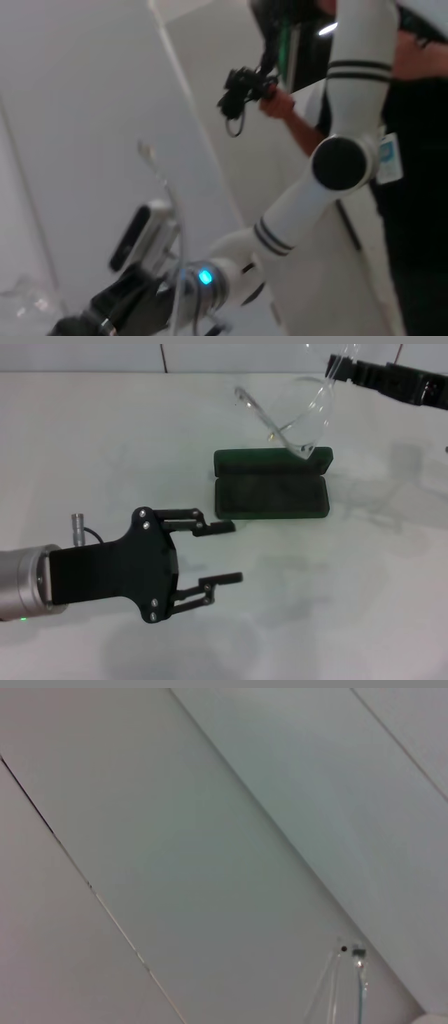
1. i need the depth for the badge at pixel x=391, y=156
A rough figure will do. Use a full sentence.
The camera sees the badge at pixel x=391, y=156 at a depth of 969 mm.
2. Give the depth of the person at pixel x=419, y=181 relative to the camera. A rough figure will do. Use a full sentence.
From where the picture was taken, the person at pixel x=419, y=181 is about 924 mm away.
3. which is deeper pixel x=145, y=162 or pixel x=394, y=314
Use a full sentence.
Of pixel x=145, y=162 and pixel x=394, y=314, the one farther from the camera is pixel x=394, y=314.
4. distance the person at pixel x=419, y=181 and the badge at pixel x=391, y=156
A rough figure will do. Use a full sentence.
The Euclidean distance from the person at pixel x=419, y=181 to the badge at pixel x=391, y=156 measures 82 mm.
